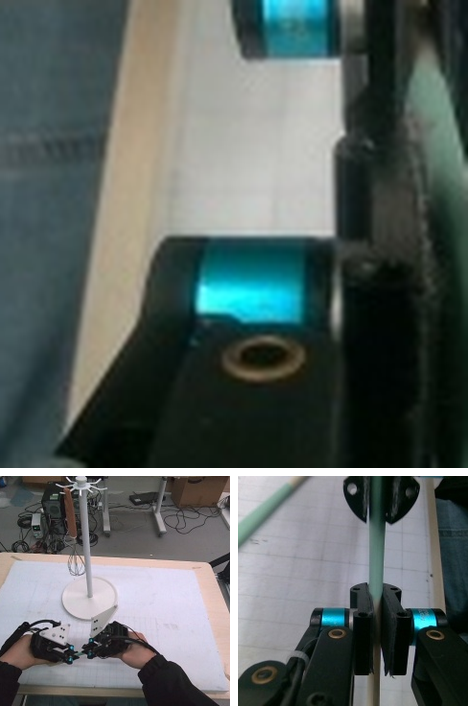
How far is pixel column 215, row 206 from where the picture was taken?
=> 21.9 cm
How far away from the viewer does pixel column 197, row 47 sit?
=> 23.7 cm
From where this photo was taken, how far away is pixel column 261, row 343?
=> 7.2 cm
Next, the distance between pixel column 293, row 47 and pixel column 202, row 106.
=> 9.7 cm
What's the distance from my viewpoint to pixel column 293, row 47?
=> 13.4 cm
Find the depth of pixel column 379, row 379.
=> 7.7 cm
